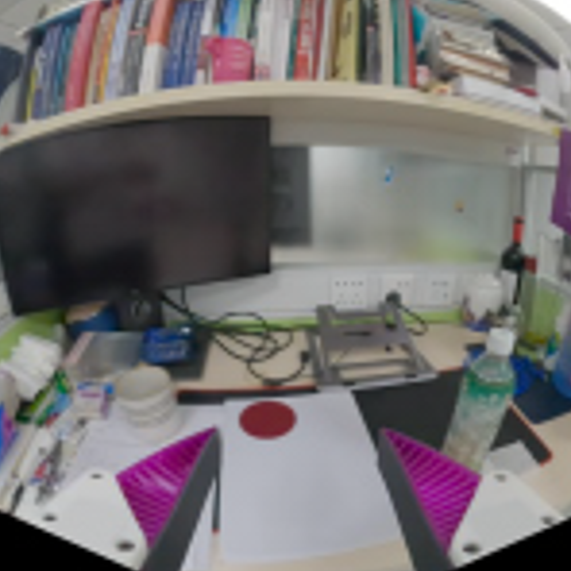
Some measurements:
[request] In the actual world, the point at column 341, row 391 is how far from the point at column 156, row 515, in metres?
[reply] Somewhere around 0.509 m.
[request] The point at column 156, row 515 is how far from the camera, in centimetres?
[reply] The depth is 7.8 cm.
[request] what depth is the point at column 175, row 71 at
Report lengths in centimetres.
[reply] Roughly 45.9 cm.
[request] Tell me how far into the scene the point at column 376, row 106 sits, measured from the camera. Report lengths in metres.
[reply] Maybe 0.453 m.
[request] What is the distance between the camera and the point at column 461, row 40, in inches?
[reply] Depth: 15.5 in.
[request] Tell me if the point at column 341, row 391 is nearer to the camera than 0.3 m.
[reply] no
